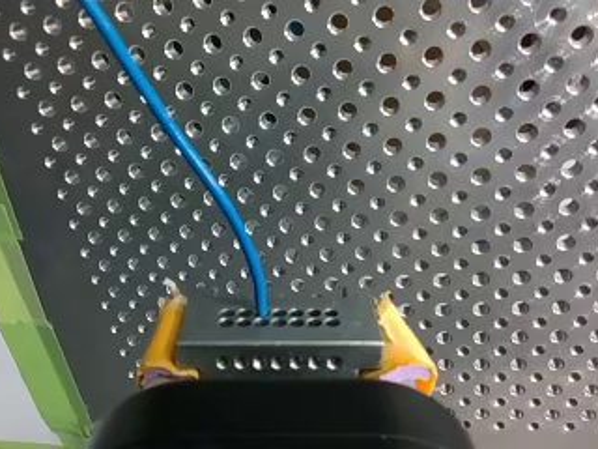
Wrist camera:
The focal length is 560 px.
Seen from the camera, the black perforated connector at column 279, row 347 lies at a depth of 11 cm.
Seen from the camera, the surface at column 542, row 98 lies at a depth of 26 cm.
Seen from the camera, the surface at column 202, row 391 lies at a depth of 8 cm.
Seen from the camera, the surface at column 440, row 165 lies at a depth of 28 cm.
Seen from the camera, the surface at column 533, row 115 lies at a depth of 26 cm.
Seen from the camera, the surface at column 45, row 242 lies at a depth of 34 cm.
